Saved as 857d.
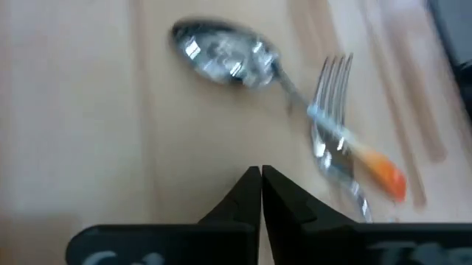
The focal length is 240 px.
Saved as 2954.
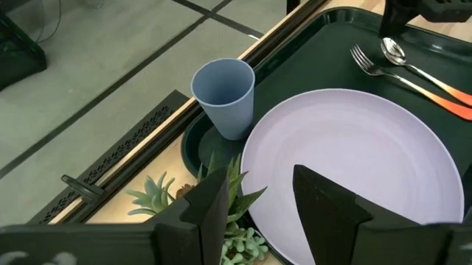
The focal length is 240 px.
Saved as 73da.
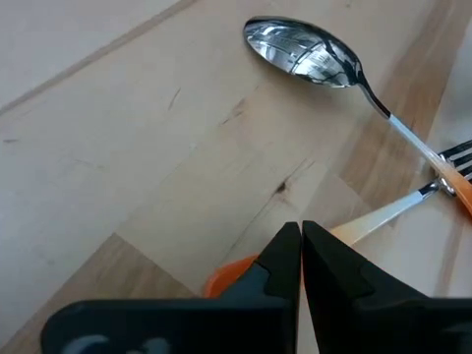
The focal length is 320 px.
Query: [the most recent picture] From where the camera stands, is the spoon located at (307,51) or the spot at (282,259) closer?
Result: spot at (282,259)
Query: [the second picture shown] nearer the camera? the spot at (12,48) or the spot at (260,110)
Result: spot at (260,110)
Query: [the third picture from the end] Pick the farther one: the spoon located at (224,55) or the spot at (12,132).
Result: spoon located at (224,55)
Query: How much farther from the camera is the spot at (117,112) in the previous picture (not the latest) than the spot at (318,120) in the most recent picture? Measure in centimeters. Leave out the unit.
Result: 155.5
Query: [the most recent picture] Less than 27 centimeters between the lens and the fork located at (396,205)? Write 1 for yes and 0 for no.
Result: 1
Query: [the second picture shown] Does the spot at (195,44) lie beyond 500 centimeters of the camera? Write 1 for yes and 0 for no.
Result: 0
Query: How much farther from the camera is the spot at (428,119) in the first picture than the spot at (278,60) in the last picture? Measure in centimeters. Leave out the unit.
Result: 6.2
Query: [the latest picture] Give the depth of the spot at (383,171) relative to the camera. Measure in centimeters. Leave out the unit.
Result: 14.3
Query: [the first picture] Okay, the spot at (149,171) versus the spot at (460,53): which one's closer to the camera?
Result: spot at (149,171)
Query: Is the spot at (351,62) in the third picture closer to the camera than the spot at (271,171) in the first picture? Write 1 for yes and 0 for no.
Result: 0
